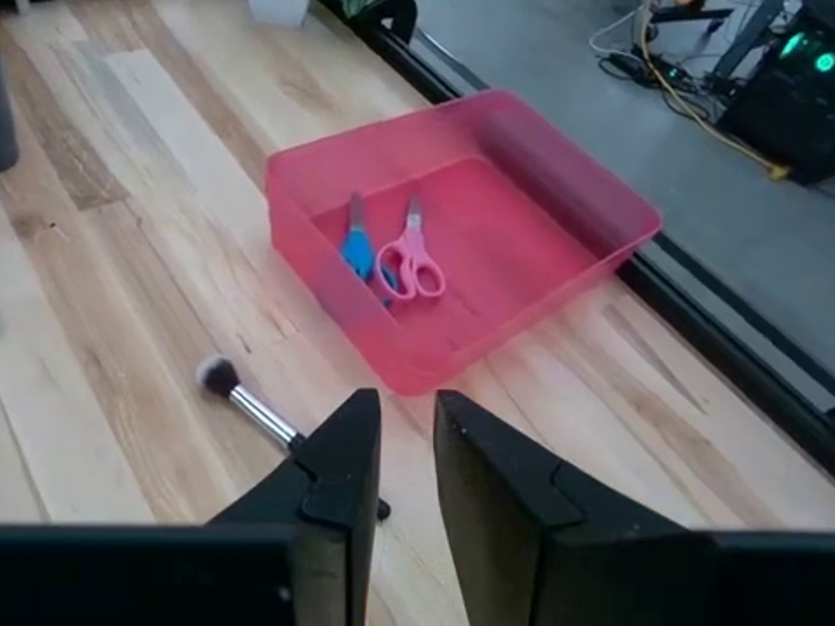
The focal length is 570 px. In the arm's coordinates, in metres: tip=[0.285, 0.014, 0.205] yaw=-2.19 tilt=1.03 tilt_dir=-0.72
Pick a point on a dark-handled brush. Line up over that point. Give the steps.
Dark-handled brush: pixel (218, 376)
Where the gripper would land: (301, 624)
Error right in the picture ≈ -0.060 m
Error up in the picture ≈ 0.127 m
Picture right, in the arm's axes = (cos(yaw), sin(yaw)) = (cos(-2.19), sin(-2.19)) = (-0.580, -0.814)
Picture up, in the arm's axes = (-sin(yaw), cos(yaw)) = (0.814, -0.580)
Move = error right × picture right + error up × picture up = -0.060 × (-0.580, -0.814) + 0.127 × (0.814, -0.580) = (0.138, -0.025) m
Goal = tip + move = (0.285, 0.014) + (0.138, -0.025) = (0.423, -0.011) m
Length of the move = √(0.138² + (-0.025)²) = 0.140 m
Lined up before the move (within 0.02 m)? 0.140 ≥ 0.02, so no
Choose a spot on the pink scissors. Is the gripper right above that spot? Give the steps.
Pink scissors: pixel (418, 272)
Where the gripper would land: (301, 624)
Error right in the picture ≈ 0.073 m
Error up in the picture ≈ 0.241 m
Picture right, in the arm's axes = (cos(yaw), sin(yaw)) = (cos(-2.19), sin(-2.19)) = (-0.580, -0.814)
Picture up, in the arm's axes = (-sin(yaw), cos(yaw)) = (0.814, -0.580)
Move = error right × picture right + error up × picture up = 0.073 × (-0.580, -0.814) + 0.241 × (0.814, -0.580) = (0.154, -0.199) m
Goal = tip + move = (0.285, 0.014) + (0.154, -0.199) = (0.439, -0.185) m
Length of the move = √(0.154² + (-0.199)²) = 0.252 m
Lined up (within 0.02 m)? 0.252 ≥ 0.02, so no
